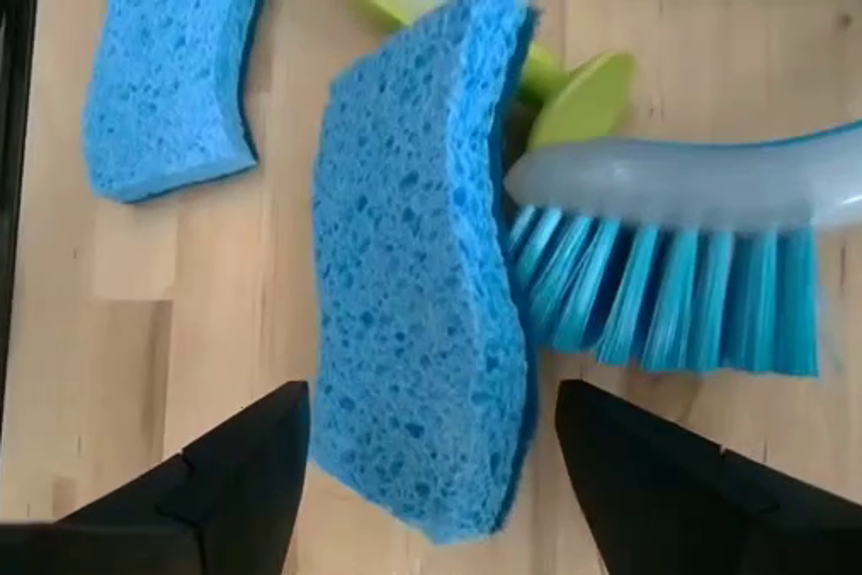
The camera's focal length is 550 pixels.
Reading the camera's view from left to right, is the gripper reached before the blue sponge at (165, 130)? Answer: no
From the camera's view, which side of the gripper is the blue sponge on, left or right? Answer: left
